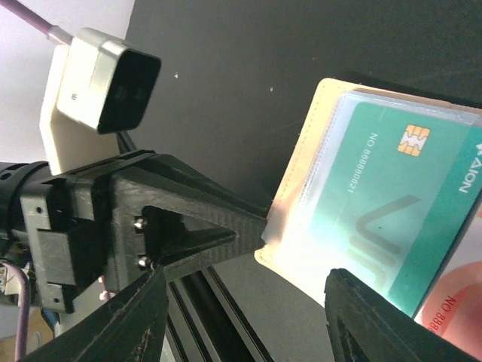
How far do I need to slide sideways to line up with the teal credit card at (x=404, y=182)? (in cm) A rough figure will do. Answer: 6 cm to the right
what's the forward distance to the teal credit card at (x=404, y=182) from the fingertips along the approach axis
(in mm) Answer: 28 mm
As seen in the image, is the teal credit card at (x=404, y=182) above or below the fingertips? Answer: above
